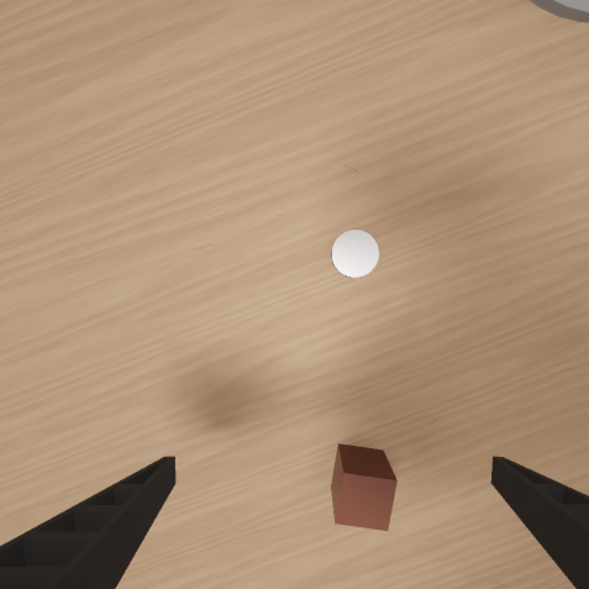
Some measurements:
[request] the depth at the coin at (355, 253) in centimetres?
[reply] 11.6 cm.
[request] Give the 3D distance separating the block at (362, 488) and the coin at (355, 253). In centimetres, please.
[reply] 8.8 cm.
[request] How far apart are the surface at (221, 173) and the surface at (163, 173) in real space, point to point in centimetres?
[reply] 2.3 cm.
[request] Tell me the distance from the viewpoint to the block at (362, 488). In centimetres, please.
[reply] 10.0 cm.
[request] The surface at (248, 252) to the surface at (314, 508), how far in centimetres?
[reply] 11.4 cm.
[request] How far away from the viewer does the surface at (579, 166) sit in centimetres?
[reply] 11.3 cm.
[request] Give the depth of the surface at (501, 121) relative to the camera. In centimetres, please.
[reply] 11.4 cm.
